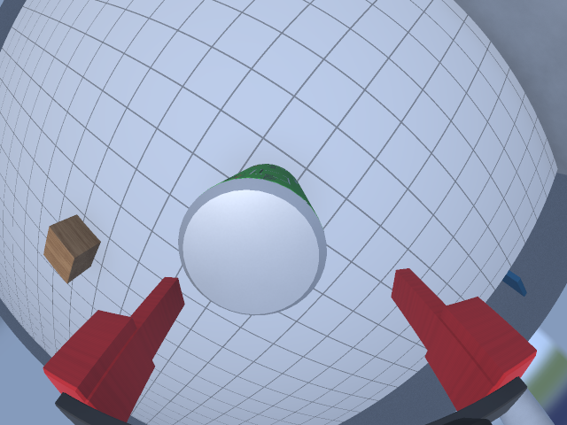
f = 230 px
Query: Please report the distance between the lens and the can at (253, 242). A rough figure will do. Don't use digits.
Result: Nine centimetres
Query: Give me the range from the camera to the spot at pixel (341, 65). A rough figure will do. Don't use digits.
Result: Eighteen centimetres
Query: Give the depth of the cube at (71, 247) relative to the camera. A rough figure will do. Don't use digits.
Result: Eighteen centimetres
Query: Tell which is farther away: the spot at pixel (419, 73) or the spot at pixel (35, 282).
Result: The spot at pixel (35, 282)
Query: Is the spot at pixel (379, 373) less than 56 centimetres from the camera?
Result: Yes
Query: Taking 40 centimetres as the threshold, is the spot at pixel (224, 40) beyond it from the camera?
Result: No
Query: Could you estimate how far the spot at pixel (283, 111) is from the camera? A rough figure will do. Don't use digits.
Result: Nineteen centimetres
